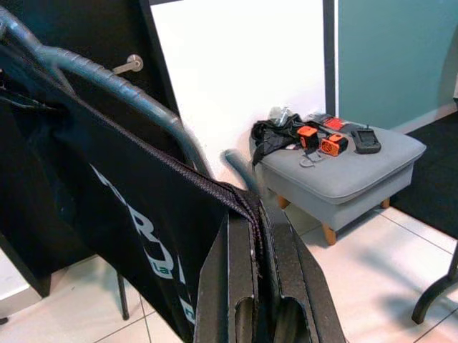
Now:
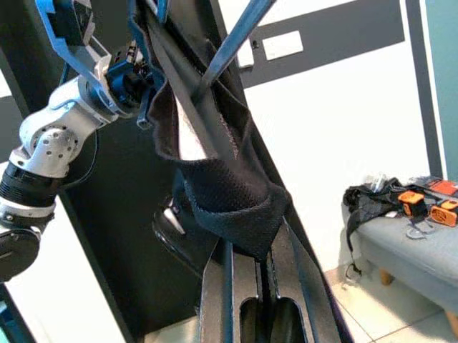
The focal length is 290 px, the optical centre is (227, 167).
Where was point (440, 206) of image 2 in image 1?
[328, 138]
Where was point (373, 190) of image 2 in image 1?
[277, 124]
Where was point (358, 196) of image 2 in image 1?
[264, 130]
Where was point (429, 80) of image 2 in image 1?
[333, 21]
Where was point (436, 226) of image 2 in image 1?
[323, 156]
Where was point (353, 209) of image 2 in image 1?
[259, 142]
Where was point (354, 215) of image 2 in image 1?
[259, 147]
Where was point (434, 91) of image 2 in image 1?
[335, 33]
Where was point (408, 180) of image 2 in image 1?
[307, 117]
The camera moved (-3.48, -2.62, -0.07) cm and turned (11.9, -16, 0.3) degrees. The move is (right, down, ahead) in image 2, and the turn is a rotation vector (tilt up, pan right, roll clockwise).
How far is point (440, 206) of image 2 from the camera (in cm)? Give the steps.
Match in image 1: (328, 138)
Lens distortion: small
Corrected for the turn = (328, 138) rotated by (-11.9, 16, -0.3) degrees = (432, 198)
Shift in x = 432 - 440 = -8 px, too small to triangulate
Estimated depth ≈ 100.2 cm
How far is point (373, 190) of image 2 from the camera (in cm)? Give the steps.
Match in image 1: (277, 124)
Lens distortion: small
Corrected for the turn = (277, 124) rotated by (-11.9, 16, -0.3) degrees = (366, 183)
Shift in x = 366 - 373 = -7 px, too small to triangulate
Estimated depth ≈ 122.4 cm
